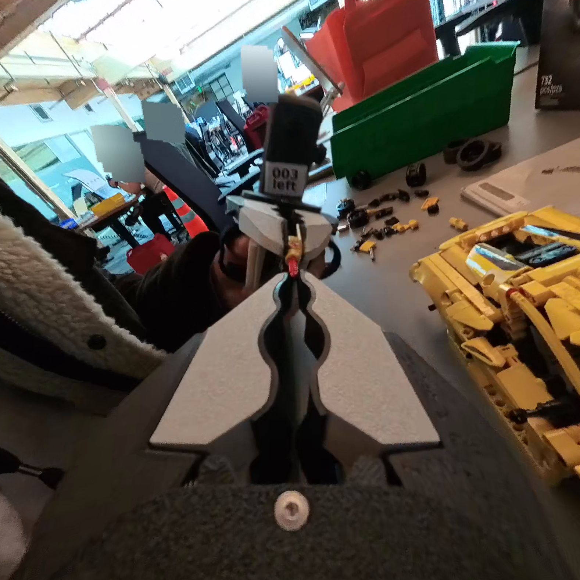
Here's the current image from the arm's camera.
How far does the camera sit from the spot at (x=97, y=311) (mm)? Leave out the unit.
255
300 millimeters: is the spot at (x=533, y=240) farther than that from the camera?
no
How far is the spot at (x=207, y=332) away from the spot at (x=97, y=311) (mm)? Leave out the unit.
207
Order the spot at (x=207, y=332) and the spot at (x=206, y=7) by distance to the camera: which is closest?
spot at (x=207, y=332)
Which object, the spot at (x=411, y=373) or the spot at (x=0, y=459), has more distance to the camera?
spot at (x=0, y=459)
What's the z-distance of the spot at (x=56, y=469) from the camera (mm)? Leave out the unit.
221
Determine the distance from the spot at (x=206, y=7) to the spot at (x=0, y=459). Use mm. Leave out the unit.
6762
